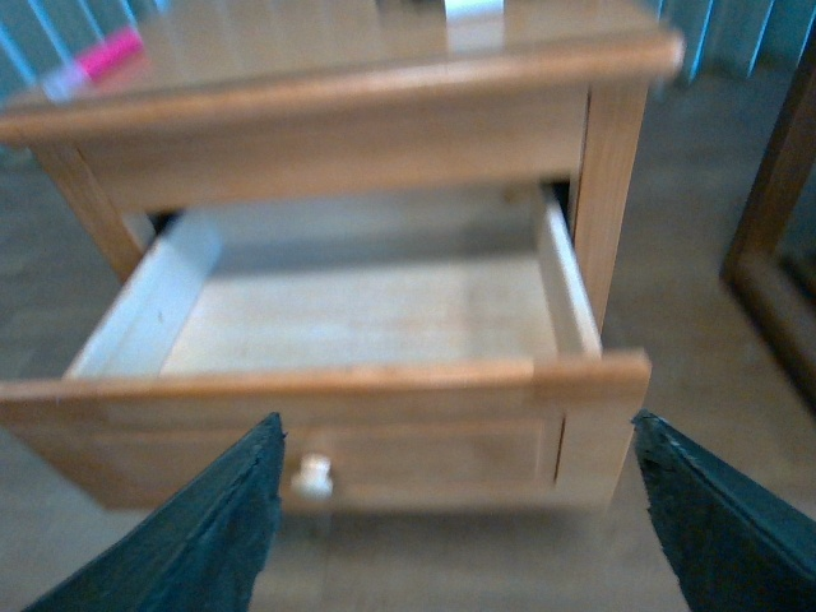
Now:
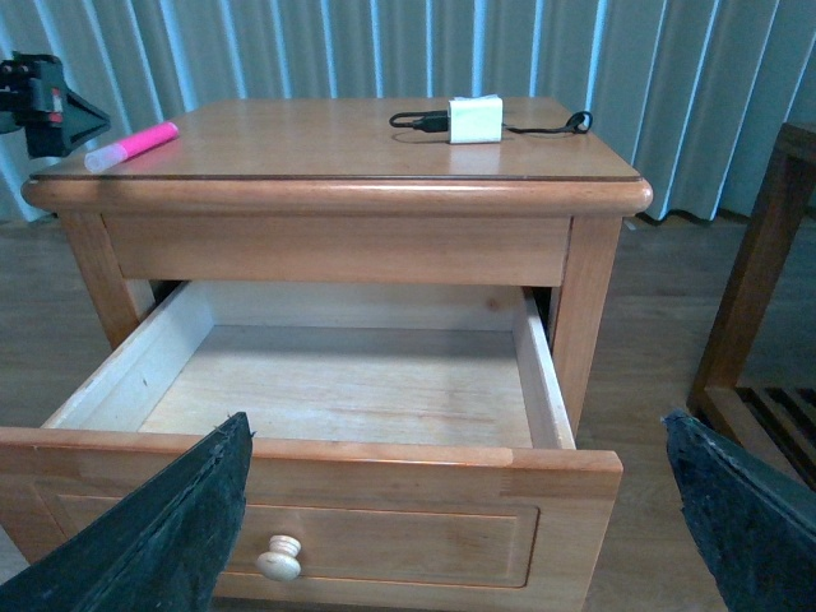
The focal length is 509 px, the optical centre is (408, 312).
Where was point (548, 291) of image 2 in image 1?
[567, 178]
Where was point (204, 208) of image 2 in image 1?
[183, 127]
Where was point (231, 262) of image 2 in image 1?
[223, 183]
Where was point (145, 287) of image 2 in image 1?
[142, 219]
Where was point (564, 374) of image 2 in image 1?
[587, 266]
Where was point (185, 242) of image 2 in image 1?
[171, 167]
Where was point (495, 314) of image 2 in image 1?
[511, 206]
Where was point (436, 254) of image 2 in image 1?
[440, 150]
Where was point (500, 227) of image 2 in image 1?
[508, 112]
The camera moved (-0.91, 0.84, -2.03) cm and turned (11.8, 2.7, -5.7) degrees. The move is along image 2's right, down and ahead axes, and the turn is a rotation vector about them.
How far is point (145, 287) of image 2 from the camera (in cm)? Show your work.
In image 1: (142, 219)
Lens distortion: small
With the camera's turn undone = (142, 219) rotated by (-11.8, -2.7, 5.7) degrees = (122, 297)
Parallax in x = 122 − 145 = -23 px
Pixels from centre = 122 − 408 = -286 px
Depth = (focal length × move right − pixels from centre × move ahead) / parallax = (509 × (-0.91) − (-286) × (-2.03)) / (-23) = (-463.19 − 580.58) / (-23) = -1043.77 / (-23) = 45.4 cm
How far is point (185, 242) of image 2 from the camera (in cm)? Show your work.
In image 1: (171, 167)
Lens distortion: small
With the camera's turn undone = (171, 167) rotated by (-11.8, -2.7, 5.7) degrees = (162, 250)
Parallax in x = 162 − 185 = -23 px
Pixels from centre = 162 − 408 = -246 px
Depth = (focal length × move right − pixels from centre × move ahead) / parallax = (509 × (-0.91) − (-246) × (-2.03)) / (-23) = (-463.19 − 499.38) / (-23) = -962.57 / (-23) = 41.9 cm
